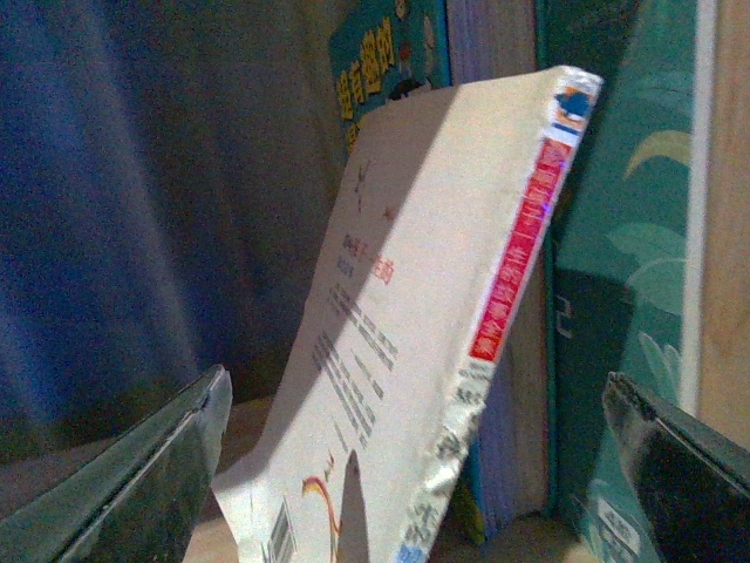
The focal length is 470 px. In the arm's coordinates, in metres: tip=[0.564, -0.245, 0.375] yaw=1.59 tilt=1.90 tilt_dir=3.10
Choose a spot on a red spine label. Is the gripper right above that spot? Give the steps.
Red spine label: at (533, 214)
Where the gripper would land: (425, 450)
Error right in the image ≈ 0.029 m
Error up in the image ≈ -0.001 m
Image right, in the arm's axes = (cos(yaw), sin(yaw)) = (cos(1.59), sin(1.59)) = (-0.019, 1.000)
Image up, in the arm's axes = (-sin(yaw), cos(yaw)) = (-1.000, -0.019)
Move = error right · image right + error up · image up = 0.029 · (-0.019, 1.000) + (-0.001) · (-1.000, -0.019) = (0.000, 0.029) m
Goal = tip + move = (0.564, -0.245) + (0.000, 0.029) = (0.564, -0.216) m
Length of the move = √(0.000² + 0.029²) = 0.029 m
Lined up (within 0.02 m)? 0.029 ≥ 0.02, so no
